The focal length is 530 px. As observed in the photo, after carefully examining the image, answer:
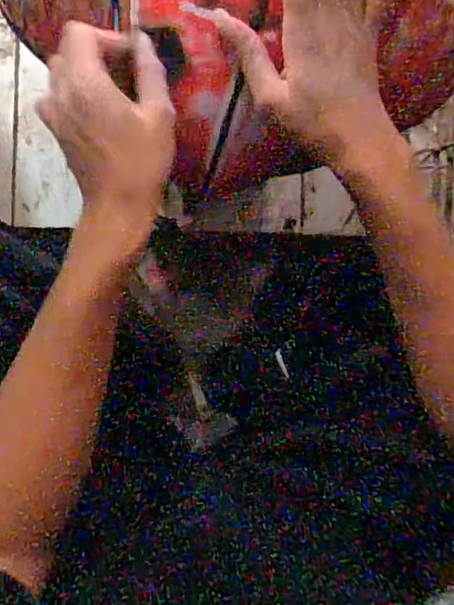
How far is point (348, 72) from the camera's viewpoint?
344mm

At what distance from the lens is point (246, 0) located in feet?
1.064

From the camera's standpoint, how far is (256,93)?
348mm

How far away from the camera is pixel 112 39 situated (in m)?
0.317

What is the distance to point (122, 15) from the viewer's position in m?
0.338

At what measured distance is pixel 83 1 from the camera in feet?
1.108

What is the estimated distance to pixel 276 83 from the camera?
34.2 centimetres

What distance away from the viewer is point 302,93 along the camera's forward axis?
0.346 metres
